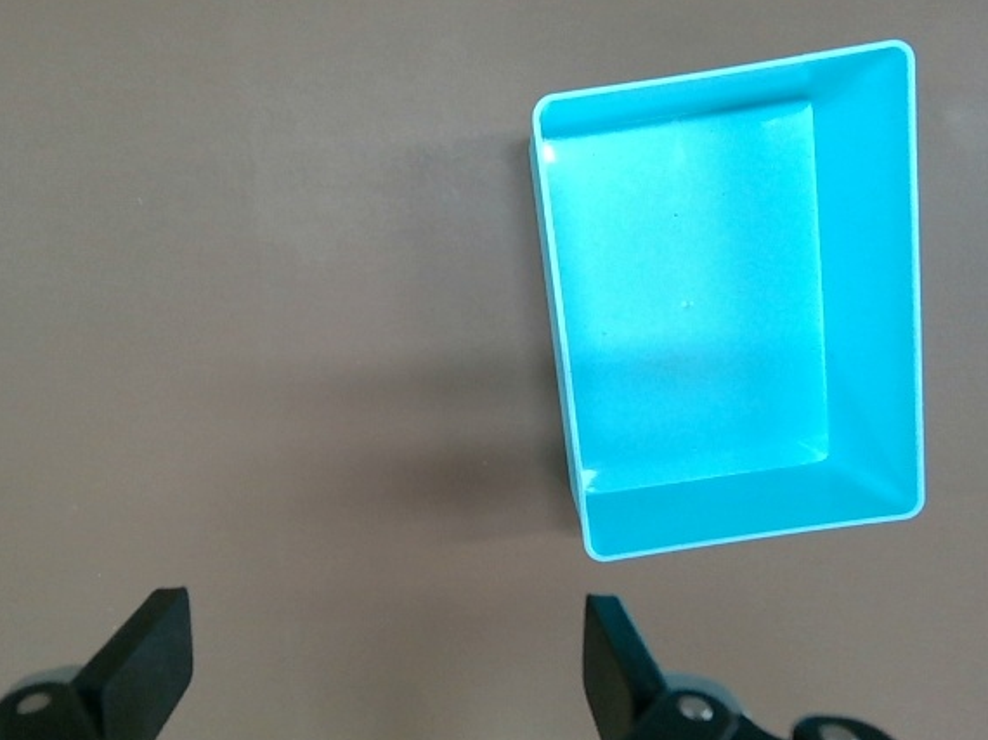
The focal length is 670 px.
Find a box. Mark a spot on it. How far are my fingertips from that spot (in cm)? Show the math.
Where the fingertips would meet: at (393, 610), depth ≈ 16.4 cm
Box: at (865, 295), depth ≈ 48.8 cm
Ahead = object depth − fingertip depth = 48.8 − 16.4 = 32.4 cm
Right of the fingertips ≈ 32.5 cm
Down from the fingertips ≈ -11.2 cm
Straight-line distance = √(ahead² + right² + down²) = √(32.4² + 32.5² + (-11.2)²) = 47.2 cm
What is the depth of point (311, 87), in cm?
52.2
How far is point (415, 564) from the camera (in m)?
0.587
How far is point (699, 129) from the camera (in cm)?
52.0
